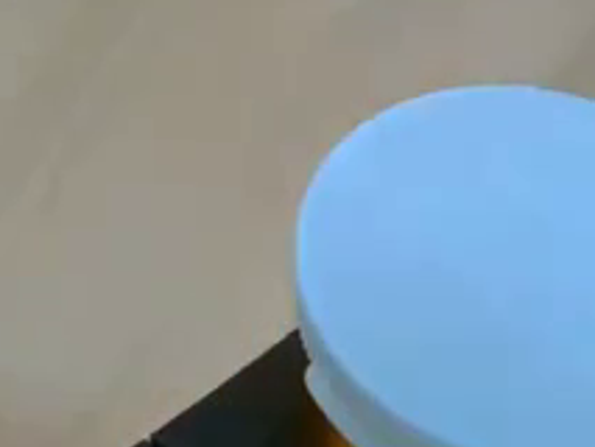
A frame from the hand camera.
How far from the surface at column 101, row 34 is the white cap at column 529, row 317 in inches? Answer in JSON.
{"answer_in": 5.0}
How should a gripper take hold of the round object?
Close the gripper gently around its rim from opposite sides, keeping it level.
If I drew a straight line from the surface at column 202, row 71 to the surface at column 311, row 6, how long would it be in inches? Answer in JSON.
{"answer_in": 1.1}
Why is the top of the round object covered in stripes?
It isn't striped; its top is plain.
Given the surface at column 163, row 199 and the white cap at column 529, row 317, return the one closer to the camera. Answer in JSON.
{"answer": "white cap at column 529, row 317"}
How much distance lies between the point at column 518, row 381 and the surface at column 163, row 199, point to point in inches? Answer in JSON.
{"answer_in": 5.2}
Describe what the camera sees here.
A round, pale blue-white object that looks like a lid or cap fills much of the right side and runs out of the frame. Something dark with a straight edge shows beneath it at the bottom, with a hint of orange. The rest is a plain beige-grey surface.
